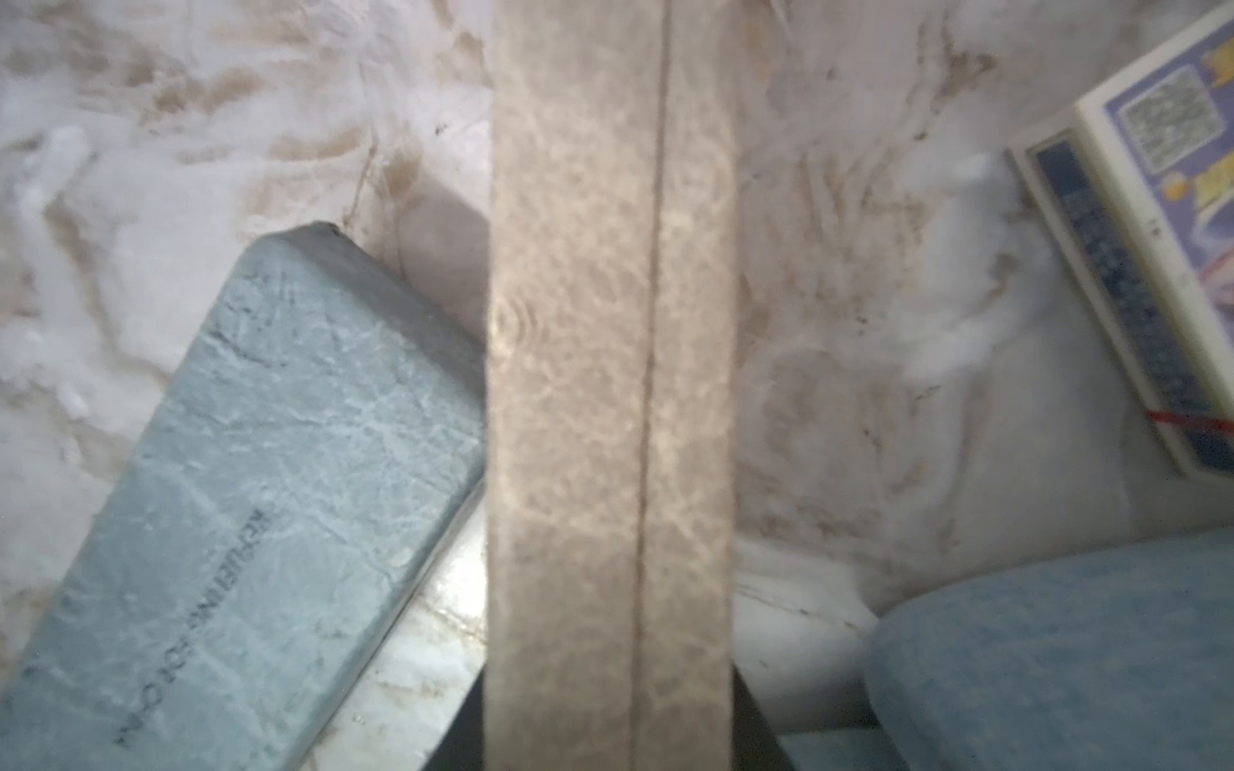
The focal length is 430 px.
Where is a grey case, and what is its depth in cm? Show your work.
Location: (297, 486)
Opposite edges: (123, 474), (392, 621)
Size in the image = √((392 − 123)² + (621 − 474)²) = 307 px
Real size ≈ 6.4 cm
Depth = focal length × real size / size in the image = 430 × 6.4 / 307 = 9.0 cm
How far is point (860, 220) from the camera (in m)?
0.105
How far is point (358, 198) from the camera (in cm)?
11.7
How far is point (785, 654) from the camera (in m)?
0.117
